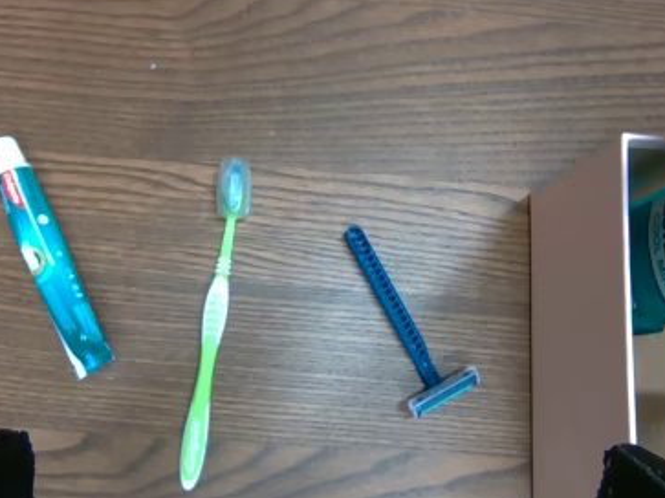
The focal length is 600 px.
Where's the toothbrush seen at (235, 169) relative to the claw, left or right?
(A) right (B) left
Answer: B
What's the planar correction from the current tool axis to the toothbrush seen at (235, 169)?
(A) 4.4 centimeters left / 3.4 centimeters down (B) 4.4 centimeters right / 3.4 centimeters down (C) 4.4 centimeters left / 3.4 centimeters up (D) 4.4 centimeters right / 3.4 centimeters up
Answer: A
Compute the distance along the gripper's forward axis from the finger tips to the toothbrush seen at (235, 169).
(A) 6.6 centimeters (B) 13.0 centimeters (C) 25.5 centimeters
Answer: C
